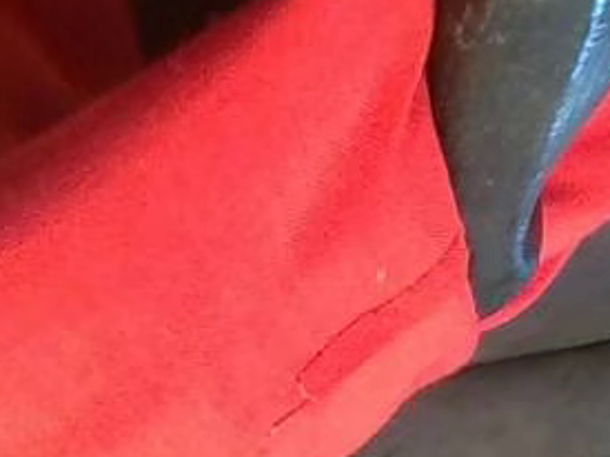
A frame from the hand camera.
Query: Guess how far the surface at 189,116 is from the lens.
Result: 57 mm
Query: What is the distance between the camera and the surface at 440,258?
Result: 71 mm
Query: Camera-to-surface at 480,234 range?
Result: 72 mm
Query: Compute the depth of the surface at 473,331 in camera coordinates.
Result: 80 mm
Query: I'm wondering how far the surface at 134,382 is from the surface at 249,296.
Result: 10 mm
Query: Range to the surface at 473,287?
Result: 79 mm
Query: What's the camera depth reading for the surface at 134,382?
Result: 61 mm
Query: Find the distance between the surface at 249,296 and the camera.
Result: 62 mm
